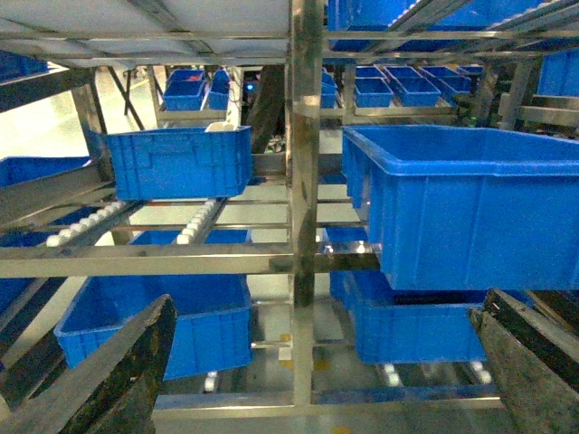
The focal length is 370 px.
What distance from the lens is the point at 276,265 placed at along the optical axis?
59.8cm

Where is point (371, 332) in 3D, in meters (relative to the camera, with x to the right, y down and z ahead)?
(0.176, 0.251, 0.885)

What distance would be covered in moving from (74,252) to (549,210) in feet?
2.344

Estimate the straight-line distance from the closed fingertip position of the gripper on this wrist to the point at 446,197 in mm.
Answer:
369

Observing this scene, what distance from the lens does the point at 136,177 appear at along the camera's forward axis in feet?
2.852

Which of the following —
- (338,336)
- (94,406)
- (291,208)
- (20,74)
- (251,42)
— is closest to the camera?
(94,406)

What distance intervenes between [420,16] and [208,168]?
0.536m

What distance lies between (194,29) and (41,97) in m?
0.554

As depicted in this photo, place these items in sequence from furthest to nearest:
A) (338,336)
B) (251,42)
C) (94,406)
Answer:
(338,336) > (251,42) > (94,406)

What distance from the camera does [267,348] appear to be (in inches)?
49.74

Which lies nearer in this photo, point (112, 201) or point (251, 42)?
point (251, 42)

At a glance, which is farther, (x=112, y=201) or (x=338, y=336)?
(x=338, y=336)

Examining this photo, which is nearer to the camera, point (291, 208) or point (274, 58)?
point (291, 208)

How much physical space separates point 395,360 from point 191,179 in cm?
66.9

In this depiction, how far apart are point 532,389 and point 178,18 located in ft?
2.136

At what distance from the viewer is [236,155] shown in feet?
2.951

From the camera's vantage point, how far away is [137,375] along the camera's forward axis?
79 mm

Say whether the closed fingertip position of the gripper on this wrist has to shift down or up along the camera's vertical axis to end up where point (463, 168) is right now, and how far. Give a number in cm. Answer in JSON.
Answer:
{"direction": "up", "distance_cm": 8.7}

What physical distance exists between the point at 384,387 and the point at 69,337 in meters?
0.696

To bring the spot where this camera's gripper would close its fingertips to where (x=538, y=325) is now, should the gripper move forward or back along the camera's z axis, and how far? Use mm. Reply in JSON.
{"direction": "back", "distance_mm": 20}

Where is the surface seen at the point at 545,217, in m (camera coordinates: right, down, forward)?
(0.297, -0.013, 0.443)

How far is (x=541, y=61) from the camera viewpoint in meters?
1.070

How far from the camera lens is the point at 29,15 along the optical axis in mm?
554

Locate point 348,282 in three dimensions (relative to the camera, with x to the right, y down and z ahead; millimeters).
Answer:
(136, 147, 990)

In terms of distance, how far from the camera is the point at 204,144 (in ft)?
2.809

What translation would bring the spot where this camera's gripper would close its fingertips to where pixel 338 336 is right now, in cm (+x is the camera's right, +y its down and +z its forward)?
(13.4, 36.1, 119.9)

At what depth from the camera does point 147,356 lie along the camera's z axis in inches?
3.28
